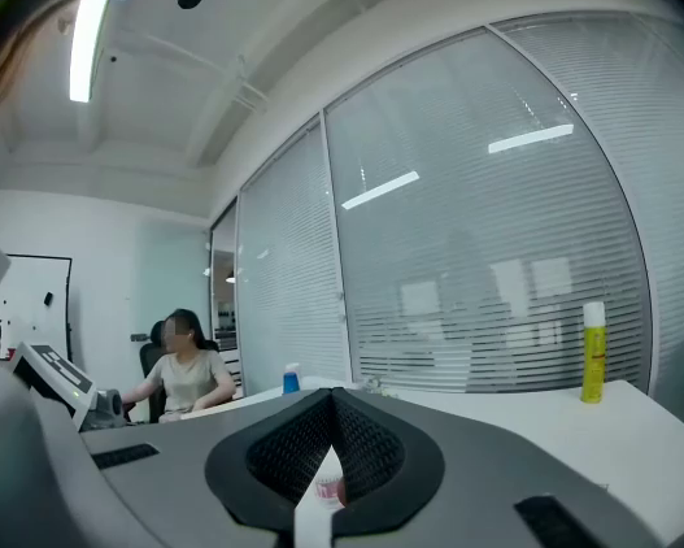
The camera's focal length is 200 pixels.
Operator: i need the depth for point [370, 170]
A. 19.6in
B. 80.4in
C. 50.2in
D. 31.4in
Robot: D.
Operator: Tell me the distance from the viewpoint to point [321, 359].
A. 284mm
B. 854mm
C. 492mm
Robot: B.
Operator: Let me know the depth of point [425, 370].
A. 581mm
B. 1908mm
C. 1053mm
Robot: A.
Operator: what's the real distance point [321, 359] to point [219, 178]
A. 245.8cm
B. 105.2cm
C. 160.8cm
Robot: A.
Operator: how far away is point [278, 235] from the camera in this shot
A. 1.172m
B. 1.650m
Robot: A.
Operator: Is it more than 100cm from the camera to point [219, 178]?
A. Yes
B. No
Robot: A.
